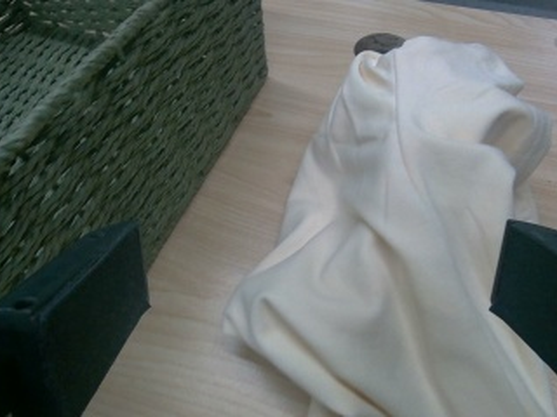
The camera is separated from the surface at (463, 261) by 15 centimeters.
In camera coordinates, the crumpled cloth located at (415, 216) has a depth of 15 centimeters.
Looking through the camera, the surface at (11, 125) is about 30 centimeters away.
